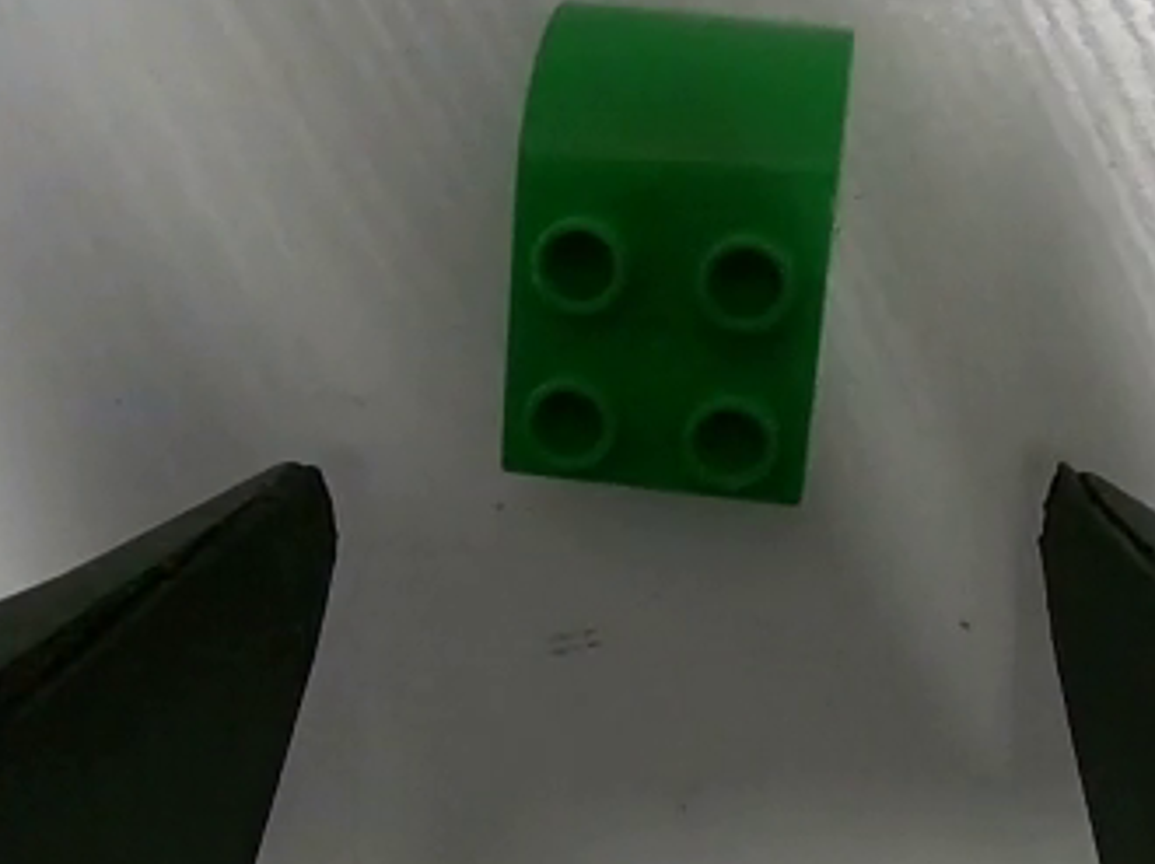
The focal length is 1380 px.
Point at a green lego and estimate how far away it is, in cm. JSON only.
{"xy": [684, 134], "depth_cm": 13.3}
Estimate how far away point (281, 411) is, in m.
0.163
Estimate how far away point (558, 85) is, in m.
0.137
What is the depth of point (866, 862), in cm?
17.3
